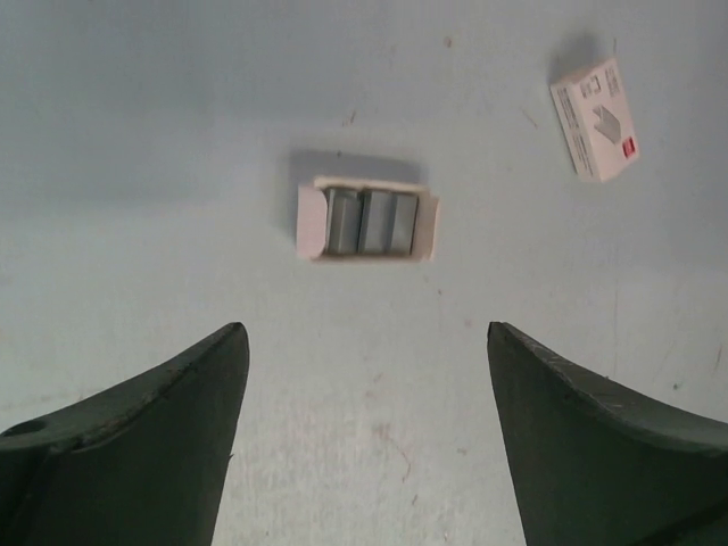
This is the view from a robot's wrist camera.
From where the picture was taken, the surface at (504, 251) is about 255 millimeters away.
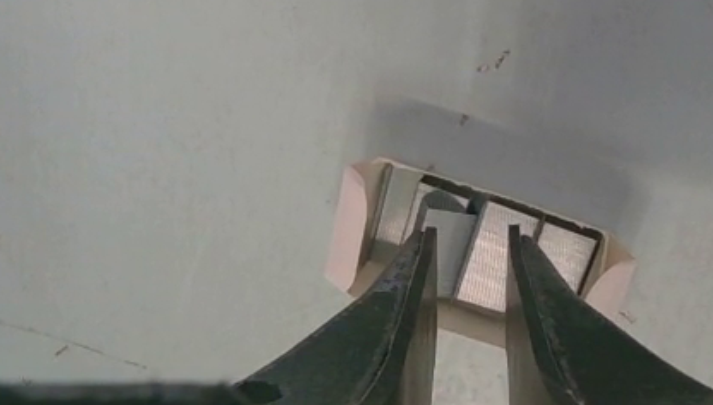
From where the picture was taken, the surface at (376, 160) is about 164 millimeters away.
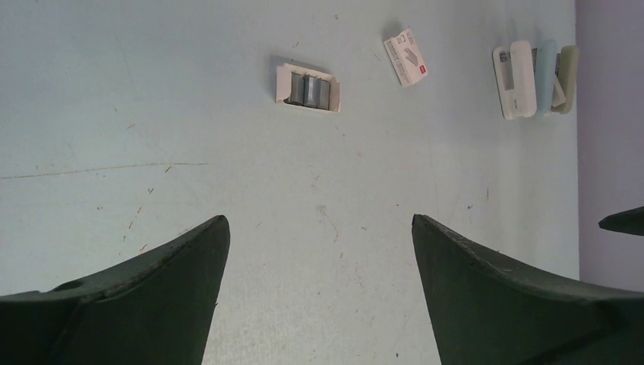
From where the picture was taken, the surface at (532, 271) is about 85 millimeters away.
